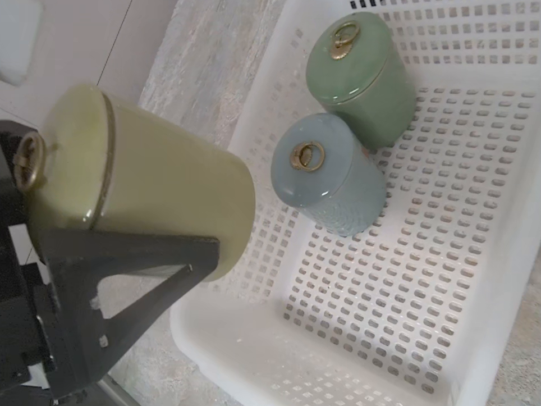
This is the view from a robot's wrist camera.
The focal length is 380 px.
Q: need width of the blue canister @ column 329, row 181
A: 3.0 in
